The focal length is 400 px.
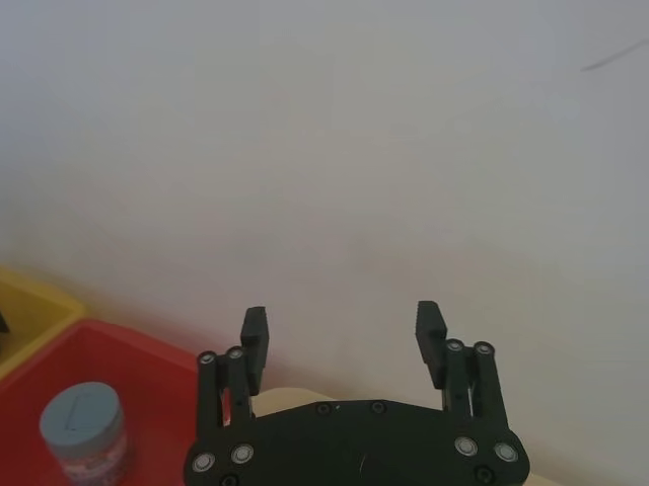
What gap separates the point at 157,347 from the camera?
1.149ft

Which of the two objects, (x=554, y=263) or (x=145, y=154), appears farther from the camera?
(x=145, y=154)

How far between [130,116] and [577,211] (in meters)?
0.298

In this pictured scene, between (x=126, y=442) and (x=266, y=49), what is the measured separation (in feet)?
1.001

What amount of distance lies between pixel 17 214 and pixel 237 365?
393 mm

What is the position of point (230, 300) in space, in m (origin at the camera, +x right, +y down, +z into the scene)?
(-0.084, 0.051, 0.350)

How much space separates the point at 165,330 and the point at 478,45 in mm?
376

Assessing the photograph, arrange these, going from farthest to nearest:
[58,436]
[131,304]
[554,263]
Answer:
[131,304], [58,436], [554,263]

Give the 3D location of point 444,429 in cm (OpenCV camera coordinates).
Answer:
(3.2, 5.1, 10.7)

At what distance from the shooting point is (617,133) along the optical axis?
18.6 cm

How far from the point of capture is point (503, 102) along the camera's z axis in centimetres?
19.9

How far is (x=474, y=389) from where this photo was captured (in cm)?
13.5

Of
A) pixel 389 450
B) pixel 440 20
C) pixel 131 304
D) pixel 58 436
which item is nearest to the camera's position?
pixel 389 450

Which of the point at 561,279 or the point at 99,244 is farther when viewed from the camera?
the point at 99,244

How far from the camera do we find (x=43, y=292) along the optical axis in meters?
0.383

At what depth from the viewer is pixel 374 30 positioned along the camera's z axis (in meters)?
0.206

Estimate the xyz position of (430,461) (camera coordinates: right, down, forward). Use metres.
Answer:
(0.026, 0.055, 0.099)

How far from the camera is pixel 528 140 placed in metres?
0.202

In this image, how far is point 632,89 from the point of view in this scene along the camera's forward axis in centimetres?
17.7

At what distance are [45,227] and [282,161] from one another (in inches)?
11.39

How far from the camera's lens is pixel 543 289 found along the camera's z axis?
23.6 cm

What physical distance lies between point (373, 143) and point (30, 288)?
0.364 meters
